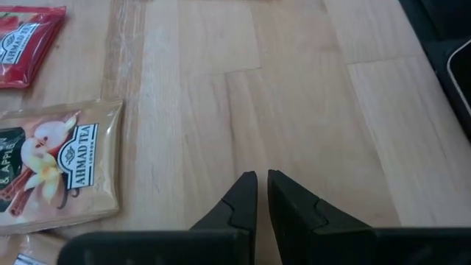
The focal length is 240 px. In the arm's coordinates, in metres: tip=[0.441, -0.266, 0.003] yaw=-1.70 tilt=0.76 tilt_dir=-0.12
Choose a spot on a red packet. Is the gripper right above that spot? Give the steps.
Red packet: at (30, 23)
Spot straight below the gripper: (259, 177)
Error right in the image ≈ -0.143 m
Error up in the image ≈ 0.100 m
Image right, in the arm's axes = (cos(yaw), sin(yaw)) = (cos(-1.70), sin(-1.70)) = (-0.129, -0.992)
Image up, in the arm's axes = (-sin(yaw), cos(yaw)) = (0.992, -0.129)
Move = error right * image right + error up * image up = -0.143 * (-0.129, -0.992) + 0.100 * (0.992, -0.129) = (0.118, 0.129) m
New position = tip + move = (0.441, -0.266) + (0.118, 0.129) = (0.559, -0.137) m
Distance to move = sqrt(0.118^2 + 0.129^2) = 0.175 m
Lined up (within 0.02 m)? 0.175 >= 0.02, so no
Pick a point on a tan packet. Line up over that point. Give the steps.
Tan packet: at (59, 138)
Spot straight below the gripper: (259, 177)
Error right in the image ≈ -0.100 m
Error up in the image ≈ 0.020 m
Image right, in the arm's axes = (cos(yaw), sin(yaw)) = (cos(-1.70), sin(-1.70)) = (-0.129, -0.992)
Image up, in the arm's axes = (-sin(yaw), cos(yaw)) = (0.992, -0.129)
Move = error right * image right + error up * image up = -0.100 * (-0.129, -0.992) + 0.020 * (0.992, -0.129) = (0.033, 0.097) m
New position = tip + move = (0.441, -0.266) + (0.033, 0.097) = (0.474, -0.169) m
Distance to move = sqrt(0.033^2 + 0.097^2) = 0.102 m
Lined up before the move (within 0.02 m)? 0.102 >= 0.02, so no
